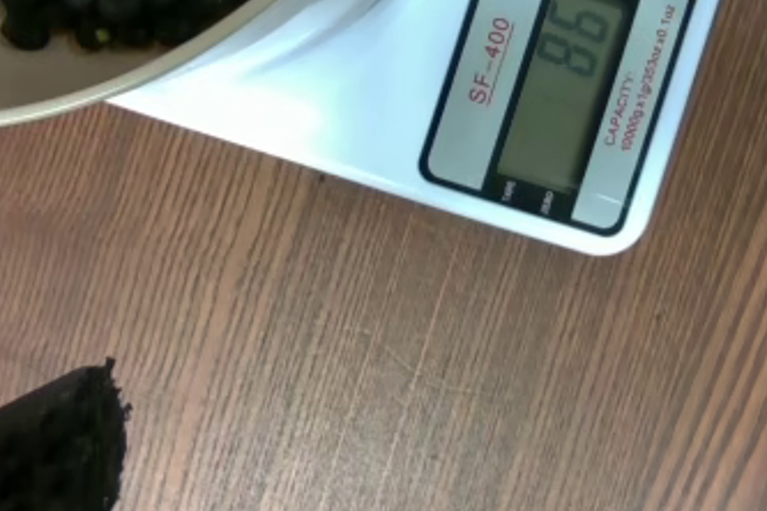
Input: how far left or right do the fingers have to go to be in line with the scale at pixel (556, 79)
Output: 0.018 m right.
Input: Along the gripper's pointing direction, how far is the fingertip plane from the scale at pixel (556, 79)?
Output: 0.109 m.
